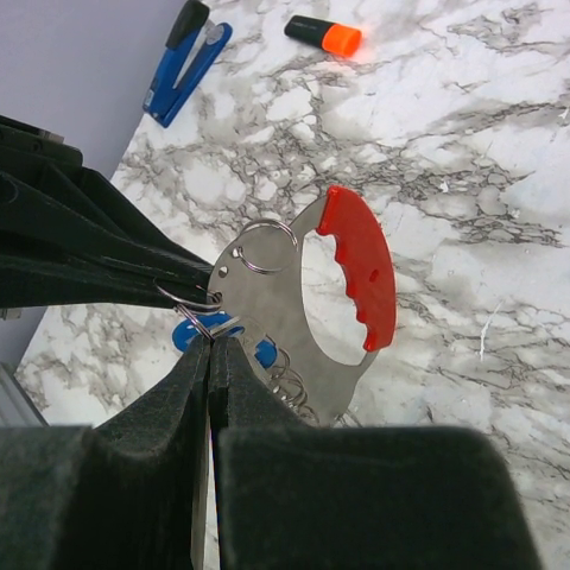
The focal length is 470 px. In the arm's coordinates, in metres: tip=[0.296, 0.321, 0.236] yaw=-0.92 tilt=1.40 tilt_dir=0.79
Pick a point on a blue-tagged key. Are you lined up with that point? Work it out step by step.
Blue-tagged key: at (270, 347)
Where the gripper would land if it went straight down: (429, 431)
Gap right in the image ≈ -0.002 m
Gap up in the image ≈ 0.009 m
Image right, in the arm's axes = (cos(yaw), sin(yaw)) = (cos(-0.92), sin(-0.92)) = (0.606, -0.796)
Image up, in the arm's axes = (-sin(yaw), cos(yaw)) = (0.796, 0.606)
Move = gap right × image right + gap up × image up = -0.002 × (0.606, -0.796) + 0.009 × (0.796, 0.606) = (0.006, 0.007) m
Target = tip + move = (0.296, 0.321) + (0.006, 0.007) = (0.302, 0.328) m
Length of the move = √(0.006² + 0.007²) = 0.009 m
Lined up (within 0.02 m)? 0.009 < 0.02, so yes
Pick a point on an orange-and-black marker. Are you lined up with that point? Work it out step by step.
Orange-and-black marker: at (335, 38)
Where the gripper would land if it went straight down: (429, 431)
Gap right in the image ≈ -0.007 m
Gap up in the image ≈ 0.364 m
Image right, in the arm's axes = (cos(yaw), sin(yaw)) = (cos(-0.92), sin(-0.92)) = (0.606, -0.796)
Image up, in the arm's axes = (-sin(yaw), cos(yaw)) = (0.796, 0.606)
Move = gap right × image right + gap up × image up = -0.007 × (0.606, -0.796) + 0.364 × (0.796, 0.606) = (0.286, 0.226) m
Target = tip + move = (0.296, 0.321) + (0.286, 0.226) = (0.582, 0.547) m
Length of the move = √(0.286² + 0.226²) = 0.365 m
Lined up (within 0.02 m)? 0.365 ≥ 0.02, so no
